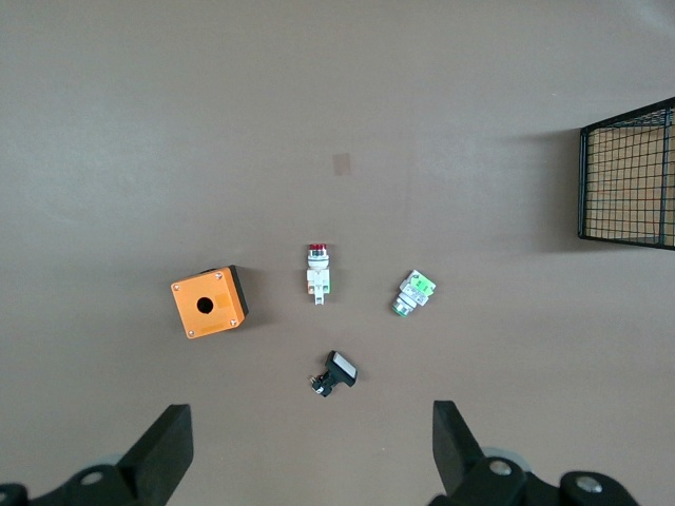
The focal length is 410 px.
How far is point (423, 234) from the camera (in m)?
0.586
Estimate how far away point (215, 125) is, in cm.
56.4
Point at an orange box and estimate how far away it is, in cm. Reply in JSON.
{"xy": [209, 297], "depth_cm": 53.1}
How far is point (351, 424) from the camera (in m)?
0.622
